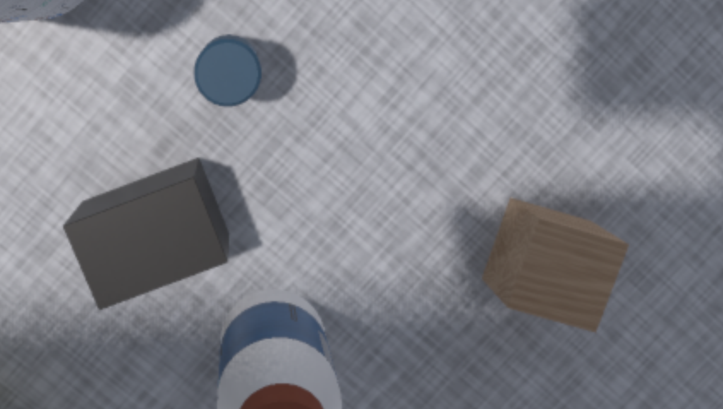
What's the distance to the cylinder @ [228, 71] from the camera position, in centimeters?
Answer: It's about 29.2 centimetres away.
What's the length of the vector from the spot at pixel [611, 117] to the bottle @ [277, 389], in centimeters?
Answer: The distance is about 17.5 centimetres.
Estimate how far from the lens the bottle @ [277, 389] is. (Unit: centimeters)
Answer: Around 28.1 centimetres.
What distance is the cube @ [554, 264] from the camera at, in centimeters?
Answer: It's about 33.3 centimetres away.
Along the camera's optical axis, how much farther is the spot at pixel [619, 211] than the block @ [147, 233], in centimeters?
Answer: 6.5 centimetres.
